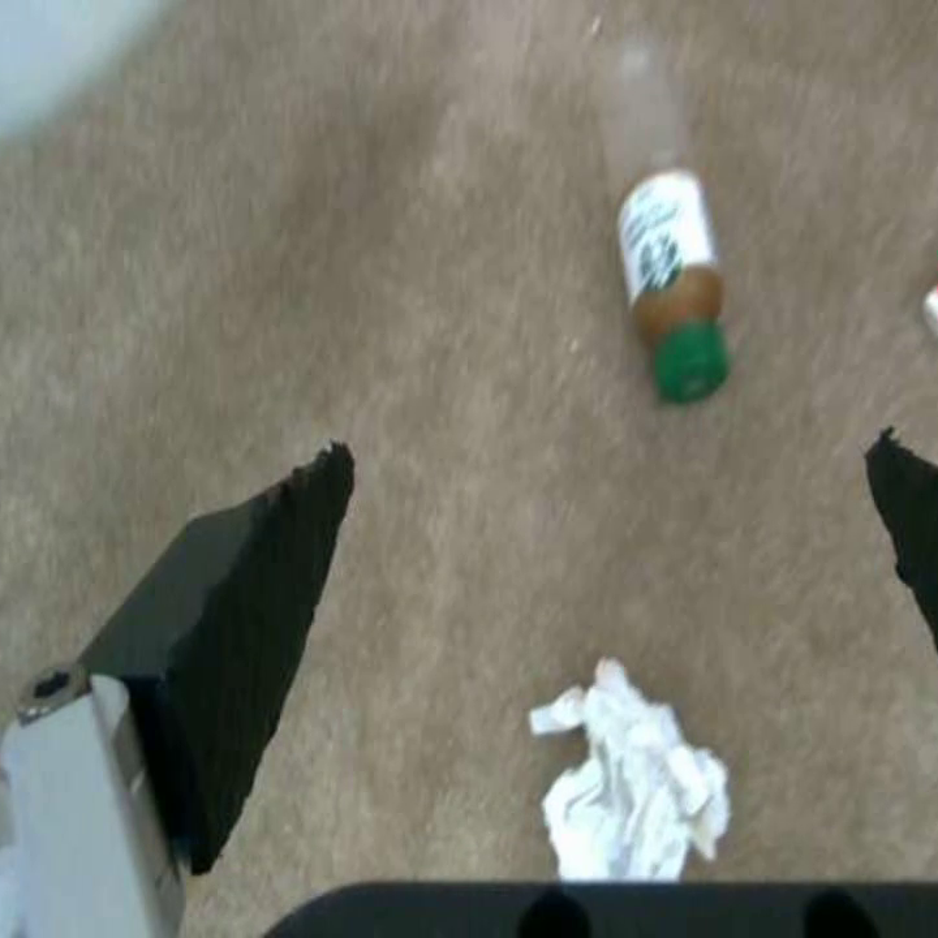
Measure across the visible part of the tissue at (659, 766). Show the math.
Real size ~ 7.6 cm
Opposite edges: (556, 782), (717, 758)
Size in pixels = sqrt((717 - 556)**2 + (782 - 758)**2) = 163 px
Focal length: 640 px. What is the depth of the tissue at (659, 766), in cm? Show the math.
Depth = focal length * real size / size in pixels = 640 * 7.6 / 163 = 29.8 cm
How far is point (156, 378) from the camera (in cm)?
37.9
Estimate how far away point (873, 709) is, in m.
0.324
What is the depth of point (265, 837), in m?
0.307
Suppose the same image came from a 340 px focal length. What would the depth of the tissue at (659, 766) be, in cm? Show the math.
Depth = focal length * real size / size in pixels = 340 * 7.6 / 163 = 15.9 cm
